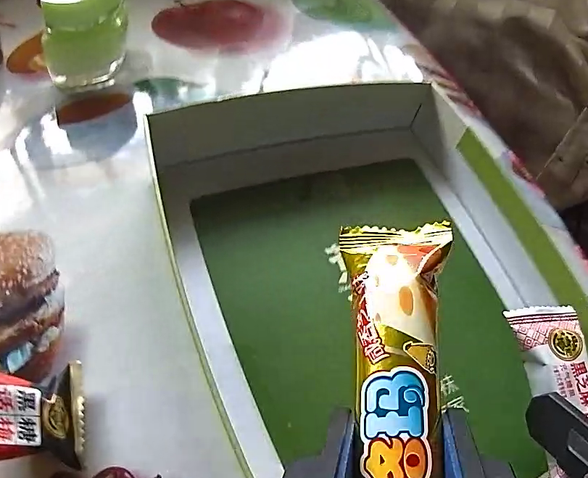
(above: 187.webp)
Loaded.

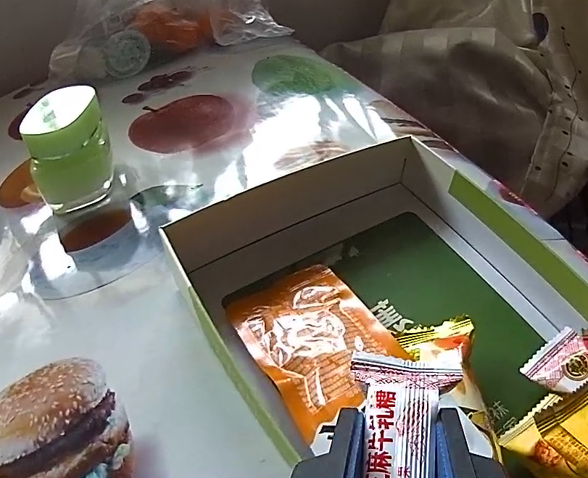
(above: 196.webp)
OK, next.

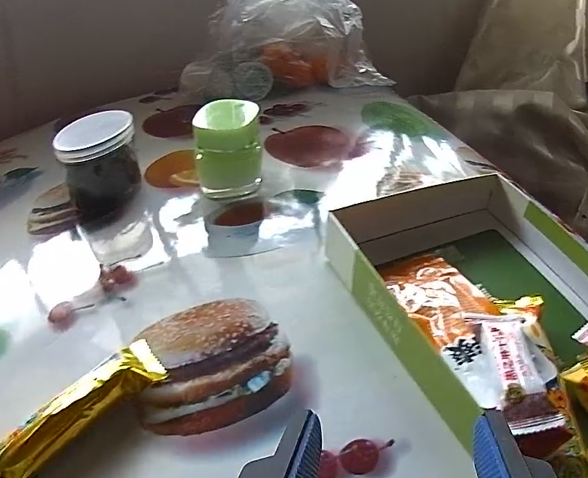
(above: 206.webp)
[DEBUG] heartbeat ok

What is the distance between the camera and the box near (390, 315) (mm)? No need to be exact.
226 millimetres

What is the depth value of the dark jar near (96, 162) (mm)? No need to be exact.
329 millimetres

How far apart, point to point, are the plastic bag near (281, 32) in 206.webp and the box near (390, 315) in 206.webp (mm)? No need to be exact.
360 millimetres

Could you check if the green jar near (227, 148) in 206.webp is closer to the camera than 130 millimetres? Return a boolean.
False

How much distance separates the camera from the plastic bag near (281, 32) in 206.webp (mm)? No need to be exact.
456 millimetres

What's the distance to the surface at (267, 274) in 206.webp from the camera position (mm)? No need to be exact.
287 millimetres

